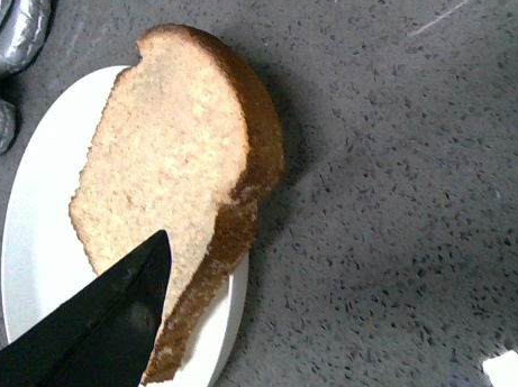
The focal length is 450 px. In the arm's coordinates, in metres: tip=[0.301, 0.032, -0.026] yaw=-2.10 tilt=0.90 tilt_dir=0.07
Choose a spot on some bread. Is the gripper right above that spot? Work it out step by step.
Bread: at (184, 162)
Where the gripper would land: (435, 237)
Error right in the picture: about -0.082 m
Error up in the picture: about 0.026 m
Picture right, in the arm's axes = (cos(yaw), sin(yaw)) = (cos(-2.10), sin(-2.10)) = (-0.505, -0.863)
Picture up, in the arm's axes = (-sin(yaw), cos(yaw)) = (0.863, -0.505)
Move = error right * picture right + error up * picture up = -0.082 * (-0.505, -0.863) + 0.026 * (0.863, -0.505) = (0.064, 0.058) m
Target = tip + move = (0.301, 0.032) + (0.064, 0.058) = (0.365, 0.090) m
Length of the move = sqrt(0.064^2 + 0.058^2) = 0.086 m
Lined up (within 0.02 m)? 0.086 >= 0.02, so no
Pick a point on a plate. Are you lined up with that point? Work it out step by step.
Plate: at (44, 260)
Where the gripper would land: (435, 237)
Error right in the picture: about -0.238 m
Error up in the picture: about -0.021 m
Picture right, in the arm's axes = (cos(yaw), sin(yaw)) = (cos(-2.10), sin(-2.10)) = (-0.505, -0.863)
Picture up, in the arm's axes = (-sin(yaw), cos(yaw)) = (0.863, -0.505)
Move = error right * picture right + error up * picture up = -0.238 * (-0.505, -0.863) + (-0.021) * (0.863, -0.505) = (0.102, 0.216) m
Target = tip + move = (0.301, 0.032) + (0.102, 0.216) = (0.403, 0.248) m
Length of the move = sqrt(0.102^2 + 0.216^2) = 0.239 m
Lined up (within 0.02 m)? 0.239 >= 0.02, so no
